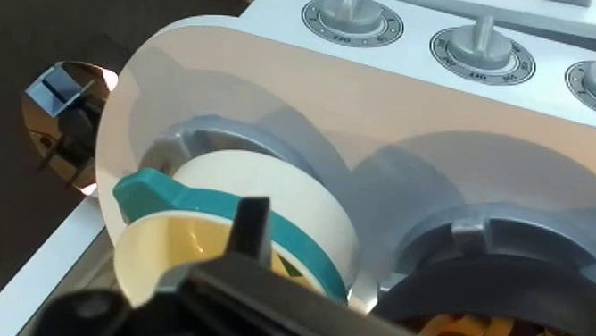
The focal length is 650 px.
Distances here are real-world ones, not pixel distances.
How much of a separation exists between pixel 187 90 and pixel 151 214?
0.09m

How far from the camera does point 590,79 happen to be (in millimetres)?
332

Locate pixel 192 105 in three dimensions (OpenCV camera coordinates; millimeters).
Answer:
(-60, -36, 376)

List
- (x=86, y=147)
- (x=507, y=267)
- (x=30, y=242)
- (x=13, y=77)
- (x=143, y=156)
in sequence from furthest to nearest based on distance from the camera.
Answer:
(x=30, y=242), (x=13, y=77), (x=86, y=147), (x=143, y=156), (x=507, y=267)

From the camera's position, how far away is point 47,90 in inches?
60.86

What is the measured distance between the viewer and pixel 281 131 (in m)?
0.37

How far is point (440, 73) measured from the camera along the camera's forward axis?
1.062 feet

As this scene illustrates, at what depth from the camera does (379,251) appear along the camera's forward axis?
399mm

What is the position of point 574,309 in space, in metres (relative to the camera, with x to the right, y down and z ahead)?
(0.118, 0.060, 0.279)

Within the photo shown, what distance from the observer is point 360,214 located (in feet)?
1.26

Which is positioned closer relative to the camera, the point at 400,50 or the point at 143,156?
the point at 400,50

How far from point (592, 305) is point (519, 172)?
75 millimetres

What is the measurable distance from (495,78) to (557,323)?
12.5 centimetres

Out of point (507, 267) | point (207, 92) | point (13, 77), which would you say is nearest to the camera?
point (507, 267)

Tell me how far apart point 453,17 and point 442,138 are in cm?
8.4

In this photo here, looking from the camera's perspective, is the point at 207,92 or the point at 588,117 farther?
the point at 207,92

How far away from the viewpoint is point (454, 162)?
0.34m

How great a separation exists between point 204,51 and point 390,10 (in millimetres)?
111

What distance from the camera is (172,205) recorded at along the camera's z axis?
30.4 cm

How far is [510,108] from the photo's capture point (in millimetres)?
311

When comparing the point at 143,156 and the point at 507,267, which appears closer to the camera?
the point at 507,267

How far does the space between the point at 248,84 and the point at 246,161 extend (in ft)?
0.15

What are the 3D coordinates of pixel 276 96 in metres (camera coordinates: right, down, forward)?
(-0.012, -0.039, 0.353)
